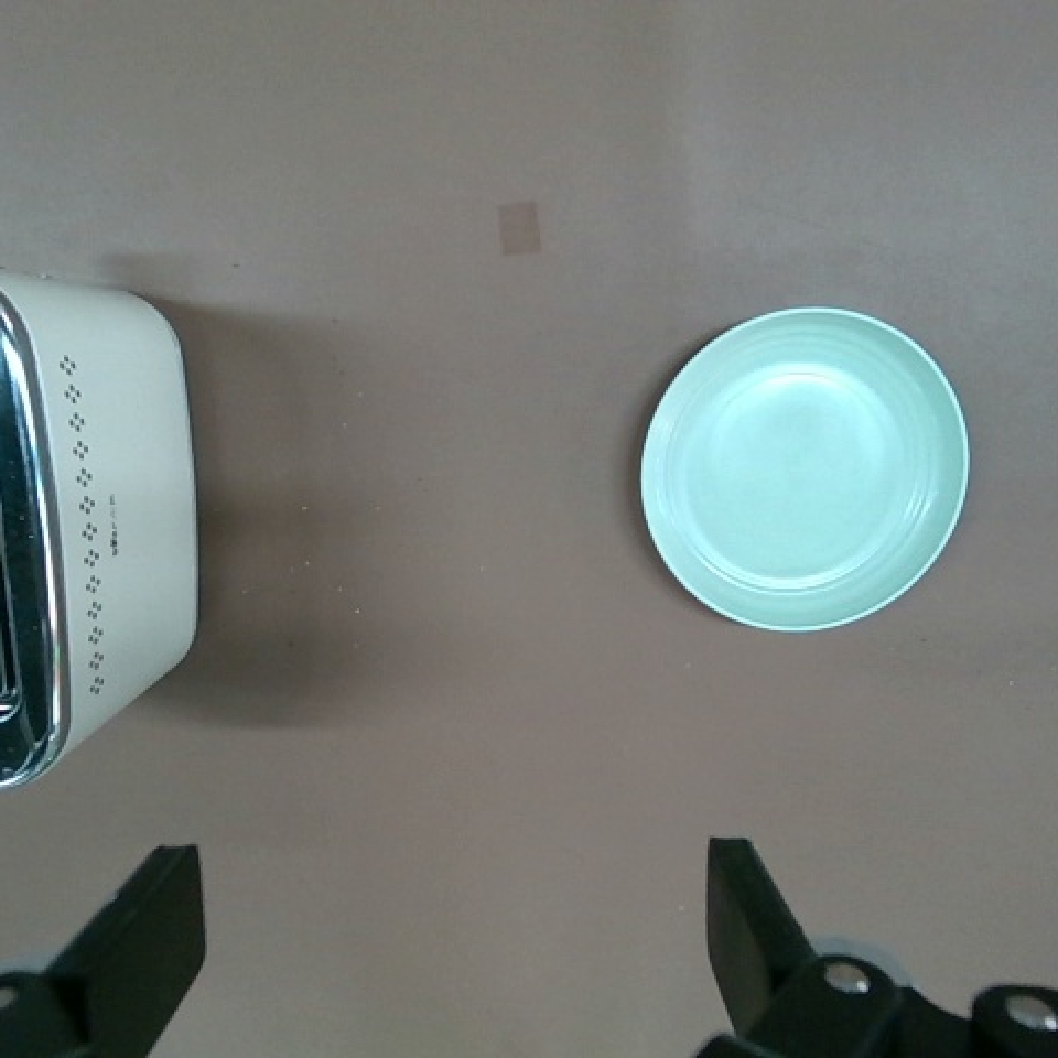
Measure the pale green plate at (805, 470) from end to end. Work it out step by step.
Real size ≈ 20.1 cm
Edge pixels: (640, 469), (968, 469)
Apparent size = 968 - 640 = 328 px
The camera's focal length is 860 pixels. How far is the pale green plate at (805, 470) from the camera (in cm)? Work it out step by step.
Depth = focal length · real size / apparent size = 860 · 20.1 / 328 = 52.7 cm
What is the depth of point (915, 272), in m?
0.52
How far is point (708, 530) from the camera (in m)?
0.54
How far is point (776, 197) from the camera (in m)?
0.51
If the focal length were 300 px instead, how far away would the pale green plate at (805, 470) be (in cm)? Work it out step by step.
Depth = focal length · real size / apparent size = 300 · 20.1 / 328 = 18.4 cm
